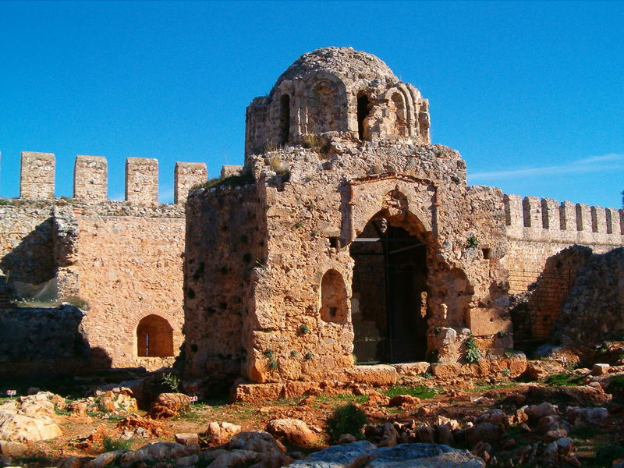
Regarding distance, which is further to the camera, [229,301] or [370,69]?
[370,69]

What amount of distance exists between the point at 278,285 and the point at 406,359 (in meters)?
4.17

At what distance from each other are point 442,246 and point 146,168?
11.6 m

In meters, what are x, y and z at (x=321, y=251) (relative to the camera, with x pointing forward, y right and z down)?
(12.75, 0.18, 0.33)

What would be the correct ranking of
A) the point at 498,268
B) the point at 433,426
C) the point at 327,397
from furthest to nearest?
the point at 498,268 > the point at 327,397 > the point at 433,426

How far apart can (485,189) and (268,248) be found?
16.3ft

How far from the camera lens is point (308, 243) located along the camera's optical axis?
12703mm

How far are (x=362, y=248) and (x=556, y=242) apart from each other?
1180 centimetres

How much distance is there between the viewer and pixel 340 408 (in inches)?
370

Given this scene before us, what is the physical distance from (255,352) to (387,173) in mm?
4341

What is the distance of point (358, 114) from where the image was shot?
1611 centimetres

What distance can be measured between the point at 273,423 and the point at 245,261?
482cm

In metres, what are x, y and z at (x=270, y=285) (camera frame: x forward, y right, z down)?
(12.39, -0.75, 0.94)

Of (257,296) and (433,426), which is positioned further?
(257,296)

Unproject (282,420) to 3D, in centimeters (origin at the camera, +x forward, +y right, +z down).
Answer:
(926, -39, 252)

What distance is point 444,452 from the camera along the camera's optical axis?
6980 millimetres

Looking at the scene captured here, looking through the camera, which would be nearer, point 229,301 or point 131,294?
point 229,301

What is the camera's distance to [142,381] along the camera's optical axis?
543 inches

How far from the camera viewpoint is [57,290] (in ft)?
65.7

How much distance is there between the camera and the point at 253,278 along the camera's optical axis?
12.4m

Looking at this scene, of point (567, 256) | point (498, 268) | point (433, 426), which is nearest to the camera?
point (433, 426)

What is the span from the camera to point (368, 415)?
34.0 ft

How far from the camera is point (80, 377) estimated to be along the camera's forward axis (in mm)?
17188
